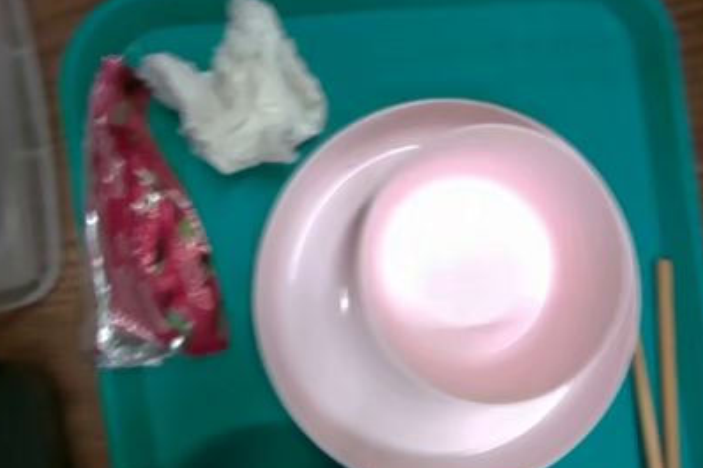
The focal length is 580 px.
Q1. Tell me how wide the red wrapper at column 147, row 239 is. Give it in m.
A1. 0.042 m

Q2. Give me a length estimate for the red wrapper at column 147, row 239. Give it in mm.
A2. 129 mm

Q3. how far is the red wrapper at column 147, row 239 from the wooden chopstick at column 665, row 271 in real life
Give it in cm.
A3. 25.9 cm

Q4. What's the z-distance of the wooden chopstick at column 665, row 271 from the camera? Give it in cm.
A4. 30.3 cm

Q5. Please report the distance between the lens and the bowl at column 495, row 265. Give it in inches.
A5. 11.3 in

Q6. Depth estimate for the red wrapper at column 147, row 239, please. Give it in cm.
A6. 25.0 cm

